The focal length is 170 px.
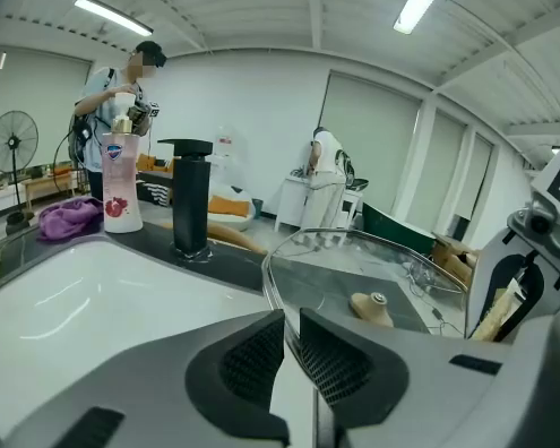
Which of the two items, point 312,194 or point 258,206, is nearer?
point 312,194

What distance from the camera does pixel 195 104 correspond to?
101.88 inches

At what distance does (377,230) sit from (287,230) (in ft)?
4.20

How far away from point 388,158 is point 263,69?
255.3 cm

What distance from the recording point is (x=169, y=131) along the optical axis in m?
2.83

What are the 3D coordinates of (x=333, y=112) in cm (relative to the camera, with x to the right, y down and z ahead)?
(83.4, -179.9, 238.3)

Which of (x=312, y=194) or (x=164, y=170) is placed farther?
(x=164, y=170)

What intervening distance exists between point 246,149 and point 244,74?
4.379 ft

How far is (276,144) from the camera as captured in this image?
101.63 inches

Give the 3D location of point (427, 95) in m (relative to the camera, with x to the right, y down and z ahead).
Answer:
(2.357, -2.116, 1.820)

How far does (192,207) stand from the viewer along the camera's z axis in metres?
0.23

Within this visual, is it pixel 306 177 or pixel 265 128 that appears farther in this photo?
pixel 265 128

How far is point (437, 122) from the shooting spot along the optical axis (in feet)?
6.55

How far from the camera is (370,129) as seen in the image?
2348 millimetres

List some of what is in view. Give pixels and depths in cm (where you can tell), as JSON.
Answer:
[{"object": "black faucet", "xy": [192, 199], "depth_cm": 23.1}, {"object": "lid", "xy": [403, 268]}, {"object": "white sink", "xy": [62, 312]}, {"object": "purple cloth", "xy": [68, 218]}, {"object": "pink soap bottle", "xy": [121, 184]}]

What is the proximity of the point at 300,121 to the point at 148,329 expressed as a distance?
9.484ft

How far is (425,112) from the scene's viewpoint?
6.280 feet

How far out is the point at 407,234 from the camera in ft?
6.30
